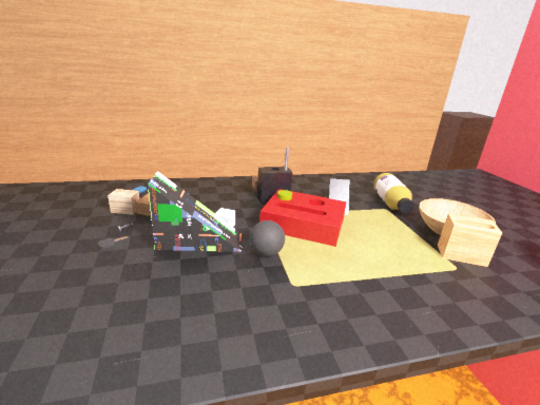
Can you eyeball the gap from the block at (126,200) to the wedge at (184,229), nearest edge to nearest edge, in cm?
9 cm
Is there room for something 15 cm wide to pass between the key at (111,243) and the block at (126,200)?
No
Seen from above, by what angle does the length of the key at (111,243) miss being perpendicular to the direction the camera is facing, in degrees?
40 degrees
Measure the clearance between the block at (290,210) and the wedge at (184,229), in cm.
4 cm
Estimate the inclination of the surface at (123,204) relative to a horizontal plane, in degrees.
90 degrees
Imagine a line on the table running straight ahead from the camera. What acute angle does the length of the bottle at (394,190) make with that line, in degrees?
4 degrees
